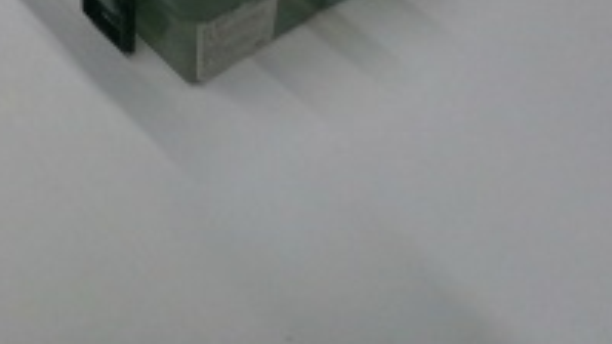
Which of the spot at pixel (490, 23) and the spot at pixel (493, 152) is at the front, depth-wise? It's the spot at pixel (493, 152).
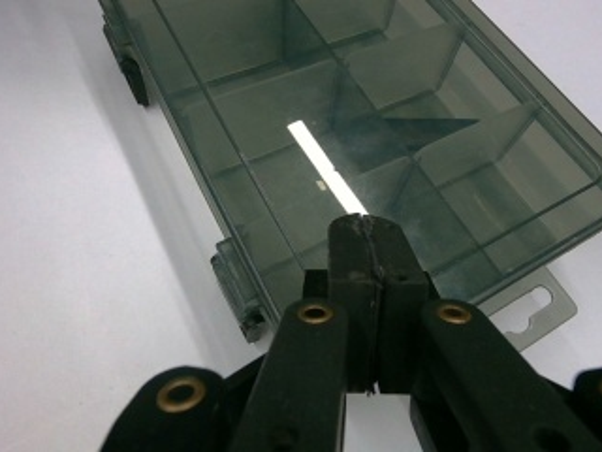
Which of the spot at pixel (591, 217) and the spot at pixel (2, 183) is at the front, depth-wise? It's the spot at pixel (591, 217).
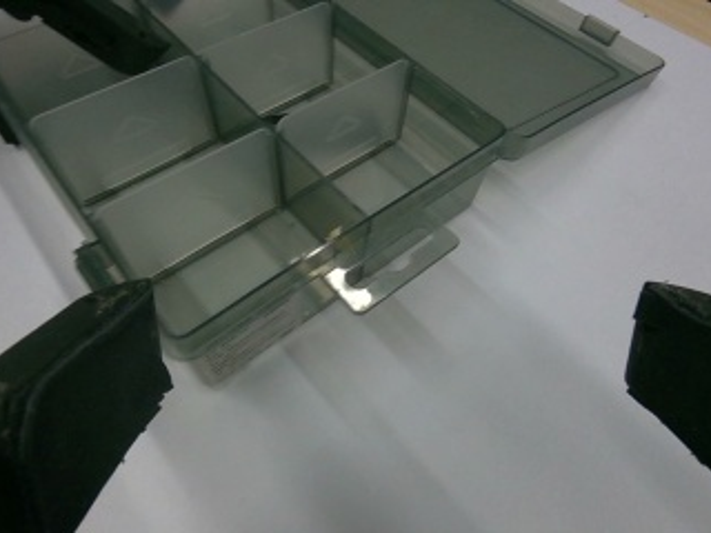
Which of the spot at pixel (323, 385) and the spot at pixel (469, 63) is at the front, depth-wise? It's the spot at pixel (323, 385).
